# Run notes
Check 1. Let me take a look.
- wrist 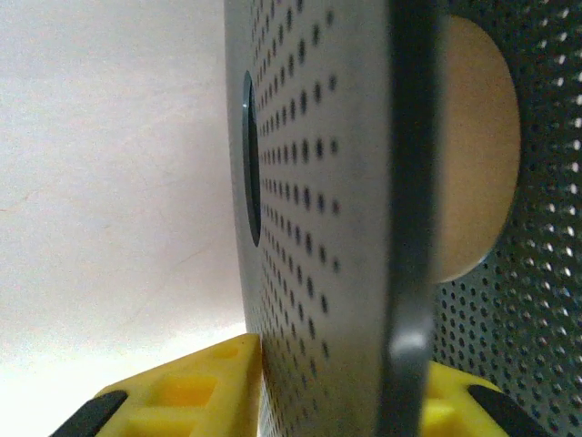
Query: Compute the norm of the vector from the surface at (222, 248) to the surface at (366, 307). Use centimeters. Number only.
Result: 18.6
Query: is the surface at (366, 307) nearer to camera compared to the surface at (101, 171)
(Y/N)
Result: Y
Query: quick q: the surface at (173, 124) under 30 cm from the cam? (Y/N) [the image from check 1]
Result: Y
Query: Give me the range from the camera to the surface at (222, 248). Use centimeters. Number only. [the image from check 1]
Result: 21.9
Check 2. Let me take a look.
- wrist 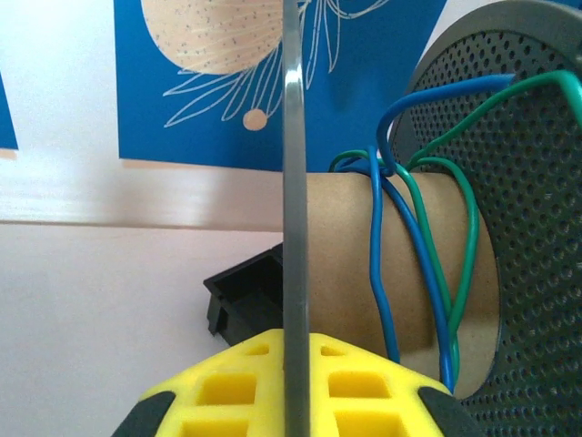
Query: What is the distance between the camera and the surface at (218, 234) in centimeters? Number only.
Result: 64.1
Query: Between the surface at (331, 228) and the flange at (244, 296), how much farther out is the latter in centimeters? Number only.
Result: 43.4
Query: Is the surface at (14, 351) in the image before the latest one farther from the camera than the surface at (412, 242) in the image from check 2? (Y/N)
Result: Y
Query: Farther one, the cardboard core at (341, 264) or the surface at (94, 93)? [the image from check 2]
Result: surface at (94, 93)
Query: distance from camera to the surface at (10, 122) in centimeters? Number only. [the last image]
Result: 45.5
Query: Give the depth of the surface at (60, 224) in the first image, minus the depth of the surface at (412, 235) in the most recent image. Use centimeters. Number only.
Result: 8.5
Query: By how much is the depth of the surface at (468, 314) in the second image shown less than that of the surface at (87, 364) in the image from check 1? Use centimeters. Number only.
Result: 10.7
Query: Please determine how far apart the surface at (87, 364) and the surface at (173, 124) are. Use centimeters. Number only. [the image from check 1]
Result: 15.4
